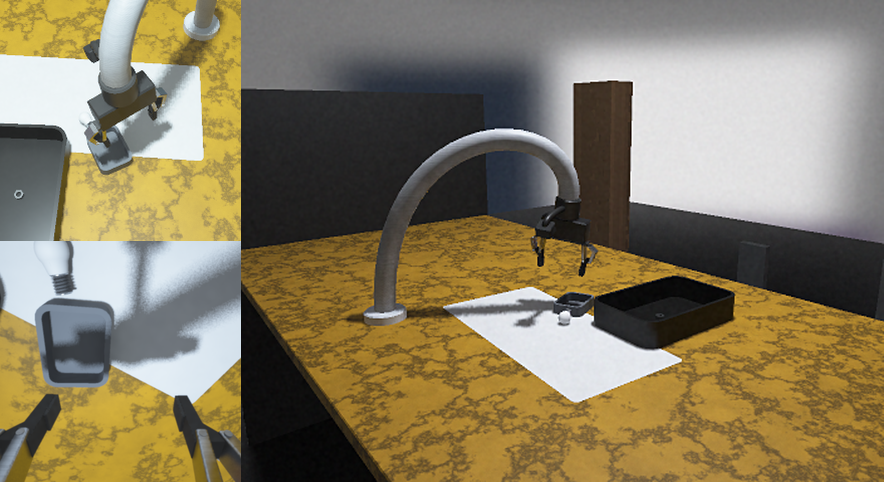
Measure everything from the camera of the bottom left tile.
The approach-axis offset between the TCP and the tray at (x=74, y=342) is 7.4 cm.
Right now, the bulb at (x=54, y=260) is 12.5 cm from the gripper tips.
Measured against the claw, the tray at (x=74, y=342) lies left.
